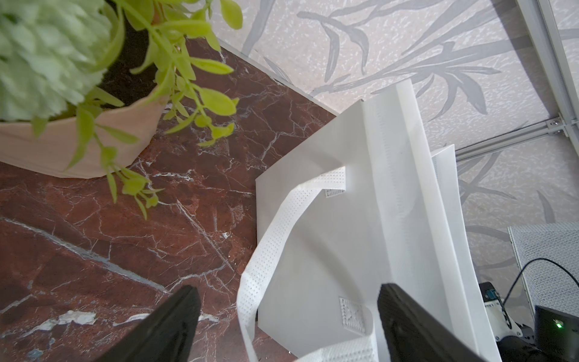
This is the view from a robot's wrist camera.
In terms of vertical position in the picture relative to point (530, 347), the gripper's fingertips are further up.
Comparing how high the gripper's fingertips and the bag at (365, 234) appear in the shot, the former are lower.
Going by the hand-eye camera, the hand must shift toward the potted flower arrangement up.
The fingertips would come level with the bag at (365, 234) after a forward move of 70mm.
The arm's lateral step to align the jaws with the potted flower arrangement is 66mm to the left.
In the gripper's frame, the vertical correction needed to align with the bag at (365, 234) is 28mm down.
